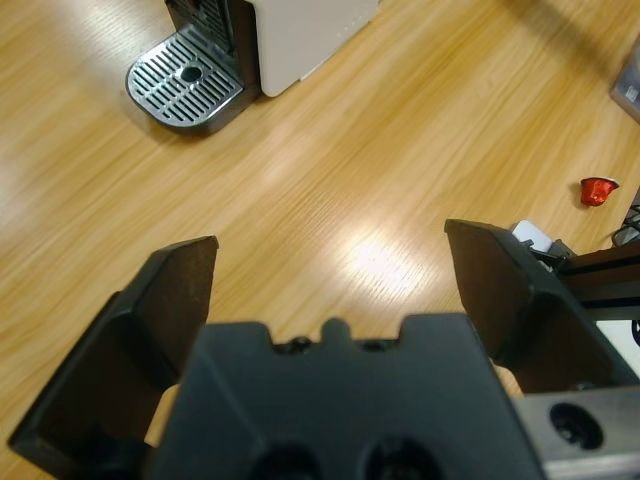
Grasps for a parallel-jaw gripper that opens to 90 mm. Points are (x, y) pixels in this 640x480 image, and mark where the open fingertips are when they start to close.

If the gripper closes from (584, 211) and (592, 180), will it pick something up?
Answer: Yes

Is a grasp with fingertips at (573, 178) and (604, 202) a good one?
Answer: Yes

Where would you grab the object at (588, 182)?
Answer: [[571, 197], [612, 198]]

